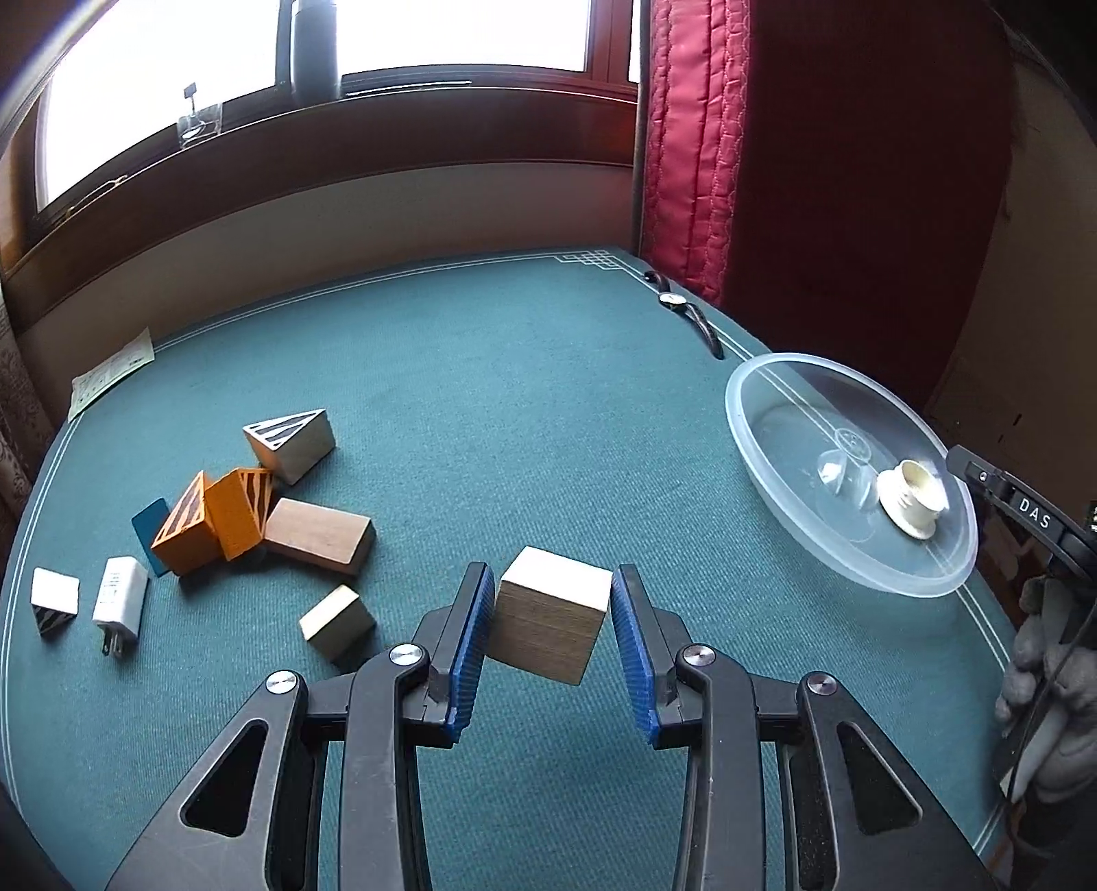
If an outpainting tool extended the scene outward past the small plain wooden block at [333, 539], away from the wooden cube at [554, 601], which border would grow, left or right?
Options: left | right
Answer:
left
In which direction, rightward or leftward from the camera, would a sideways sweep of the wooden cube at [554, 601] bring it into contact with the small plain wooden block at [333, 539]?
Options: rightward | leftward
Answer:
leftward
With one ping from a sonar on the camera, would it pick up the echo off the small plain wooden block at [333, 539] after the one off the wooden cube at [554, 601]?
Options: no | yes
Answer:
yes
If a lamp at the camera lit two equally pale objects, which would get more light, the small plain wooden block at [333, 539] or the wooden cube at [554, 601]?
Options: the wooden cube | the small plain wooden block
Answer:
the wooden cube
